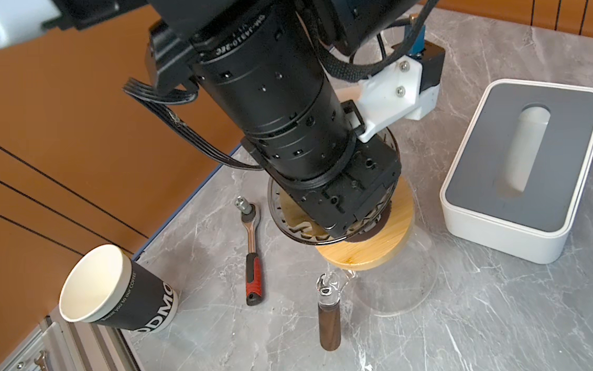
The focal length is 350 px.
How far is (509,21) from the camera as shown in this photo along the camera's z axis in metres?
0.553

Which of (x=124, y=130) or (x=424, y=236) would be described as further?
(x=124, y=130)

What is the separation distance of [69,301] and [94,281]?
33mm

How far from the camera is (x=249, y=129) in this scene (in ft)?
0.620

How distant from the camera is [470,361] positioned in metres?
0.314

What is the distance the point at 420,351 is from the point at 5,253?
0.582 m

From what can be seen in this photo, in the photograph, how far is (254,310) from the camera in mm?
457

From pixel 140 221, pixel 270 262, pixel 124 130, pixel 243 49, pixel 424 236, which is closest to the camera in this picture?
pixel 243 49

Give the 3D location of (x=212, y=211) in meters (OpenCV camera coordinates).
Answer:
(-0.129, 0.041, 0.592)

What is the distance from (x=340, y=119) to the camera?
0.212 meters

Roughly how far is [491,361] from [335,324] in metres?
0.154

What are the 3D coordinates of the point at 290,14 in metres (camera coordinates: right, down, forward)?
(-0.001, -0.071, 0.164)

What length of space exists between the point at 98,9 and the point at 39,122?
48.3cm

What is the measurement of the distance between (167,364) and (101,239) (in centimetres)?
25.8

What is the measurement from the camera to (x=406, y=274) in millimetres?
389

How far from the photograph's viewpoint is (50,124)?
21.13 inches

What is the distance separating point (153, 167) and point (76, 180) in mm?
106

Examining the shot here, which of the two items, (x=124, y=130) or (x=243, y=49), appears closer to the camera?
(x=243, y=49)

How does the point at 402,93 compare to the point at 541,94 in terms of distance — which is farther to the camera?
the point at 541,94

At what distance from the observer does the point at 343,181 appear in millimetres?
228

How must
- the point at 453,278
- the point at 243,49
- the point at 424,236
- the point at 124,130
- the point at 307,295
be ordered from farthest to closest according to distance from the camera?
the point at 124,130 > the point at 307,295 > the point at 424,236 > the point at 453,278 > the point at 243,49

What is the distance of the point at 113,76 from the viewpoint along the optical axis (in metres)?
0.558

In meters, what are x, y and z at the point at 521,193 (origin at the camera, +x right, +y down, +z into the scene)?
(0.223, 0.007, 0.319)
